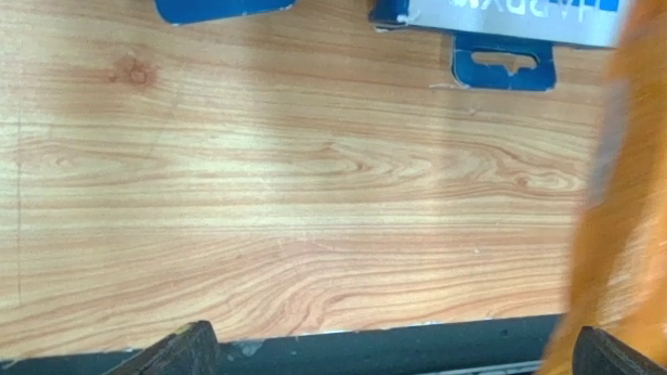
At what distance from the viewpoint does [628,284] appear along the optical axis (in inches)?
6.36

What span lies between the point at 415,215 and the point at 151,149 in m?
0.123

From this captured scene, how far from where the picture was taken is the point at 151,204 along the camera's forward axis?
29.3cm

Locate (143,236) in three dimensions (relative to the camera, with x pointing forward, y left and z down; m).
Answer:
(0.296, 0.077, 0.021)

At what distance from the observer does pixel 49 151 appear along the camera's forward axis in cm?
27.7

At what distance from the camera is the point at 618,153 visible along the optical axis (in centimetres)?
16.1

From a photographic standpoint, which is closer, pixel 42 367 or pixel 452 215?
pixel 42 367

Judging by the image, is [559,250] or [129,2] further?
[559,250]

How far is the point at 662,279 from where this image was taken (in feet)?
0.521

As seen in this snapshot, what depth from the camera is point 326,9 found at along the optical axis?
29.8cm

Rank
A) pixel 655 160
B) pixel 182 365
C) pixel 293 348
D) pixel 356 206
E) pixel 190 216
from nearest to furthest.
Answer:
pixel 182 365 < pixel 655 160 < pixel 190 216 < pixel 356 206 < pixel 293 348

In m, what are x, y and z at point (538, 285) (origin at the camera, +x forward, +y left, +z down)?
(0.367, -0.111, 0.053)

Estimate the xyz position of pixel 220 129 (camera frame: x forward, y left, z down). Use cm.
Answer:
(29.6, 4.5, -2.3)

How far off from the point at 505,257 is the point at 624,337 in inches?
7.54

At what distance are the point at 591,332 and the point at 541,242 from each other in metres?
0.237

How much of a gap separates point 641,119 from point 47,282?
0.232 meters

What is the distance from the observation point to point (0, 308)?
28.4 cm

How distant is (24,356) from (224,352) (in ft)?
0.279

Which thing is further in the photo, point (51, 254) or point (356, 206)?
point (356, 206)

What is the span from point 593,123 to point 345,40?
140mm

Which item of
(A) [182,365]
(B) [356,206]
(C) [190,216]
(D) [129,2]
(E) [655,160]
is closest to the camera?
(A) [182,365]

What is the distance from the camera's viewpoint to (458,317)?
0.355m

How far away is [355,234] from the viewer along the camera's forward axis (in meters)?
0.326
